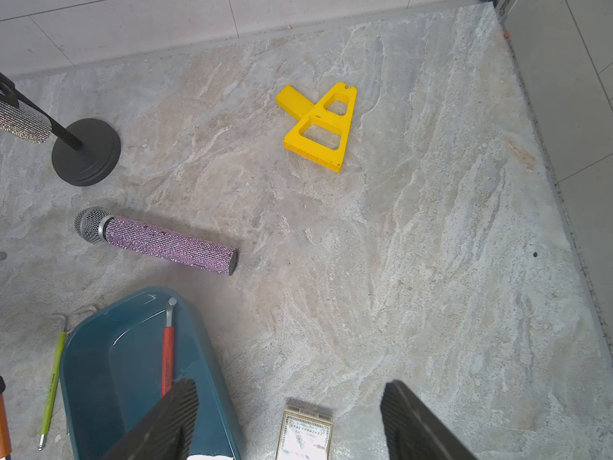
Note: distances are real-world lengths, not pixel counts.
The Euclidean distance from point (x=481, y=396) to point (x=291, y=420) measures 9.1 inches.
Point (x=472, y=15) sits 18.6 inches from the camera.
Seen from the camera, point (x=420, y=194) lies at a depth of 15.5 inches.
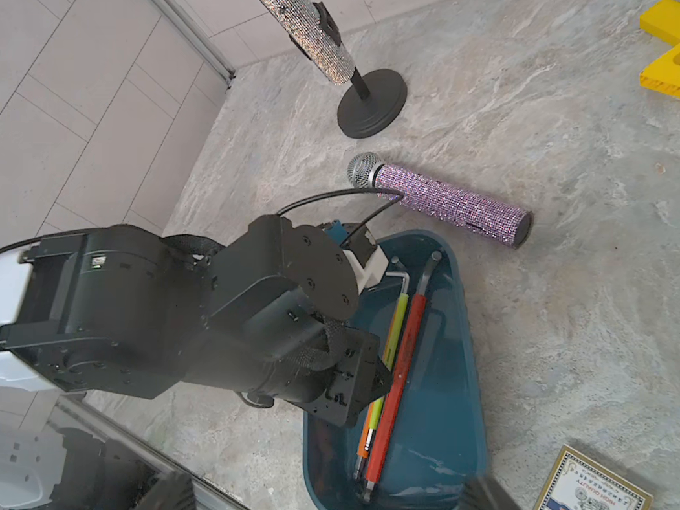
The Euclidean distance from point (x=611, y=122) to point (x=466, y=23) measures 11.5 inches.
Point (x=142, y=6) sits 34.1 inches from the camera.
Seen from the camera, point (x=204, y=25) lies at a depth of 37.2 inches.
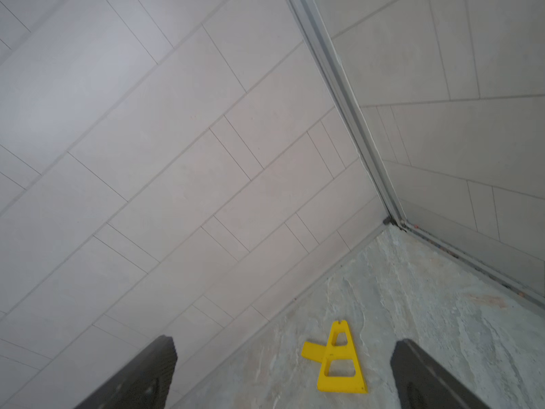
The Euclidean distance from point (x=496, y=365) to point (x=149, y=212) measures 26.2 inches.
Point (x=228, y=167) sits 20.4 inches from the camera.
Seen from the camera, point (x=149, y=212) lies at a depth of 20.3 inches.
